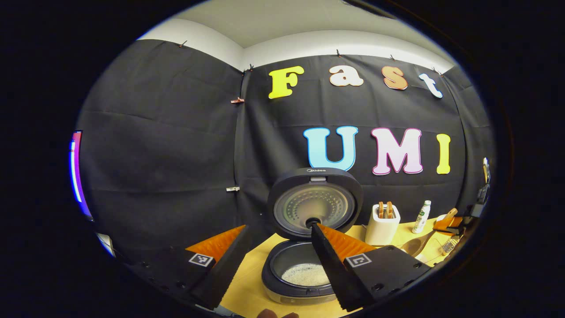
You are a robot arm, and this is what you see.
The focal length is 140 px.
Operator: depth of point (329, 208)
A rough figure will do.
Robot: 0.34 metres
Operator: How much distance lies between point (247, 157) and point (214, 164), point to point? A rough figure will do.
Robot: 0.26 metres
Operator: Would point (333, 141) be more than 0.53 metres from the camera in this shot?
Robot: yes
